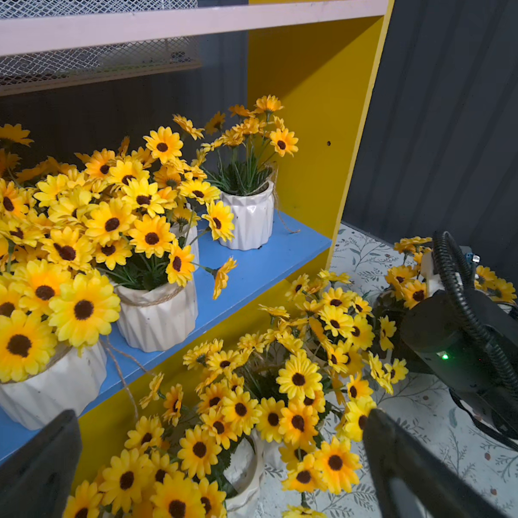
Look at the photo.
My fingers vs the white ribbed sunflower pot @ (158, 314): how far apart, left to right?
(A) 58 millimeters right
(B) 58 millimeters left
B
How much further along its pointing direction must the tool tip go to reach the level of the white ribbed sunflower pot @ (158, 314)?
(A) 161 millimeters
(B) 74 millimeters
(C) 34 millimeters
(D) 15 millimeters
A
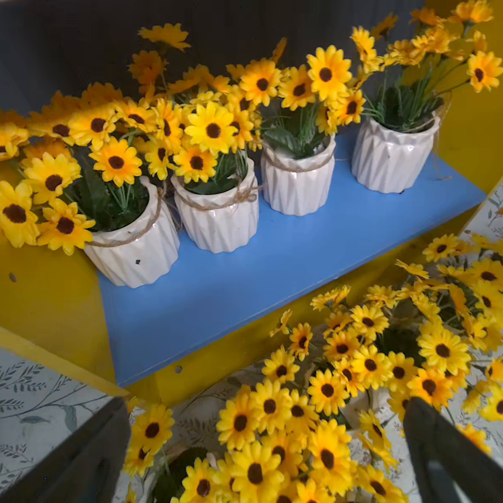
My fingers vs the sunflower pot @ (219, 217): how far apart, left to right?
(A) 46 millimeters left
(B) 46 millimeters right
A
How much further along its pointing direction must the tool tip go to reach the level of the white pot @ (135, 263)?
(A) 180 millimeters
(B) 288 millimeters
A
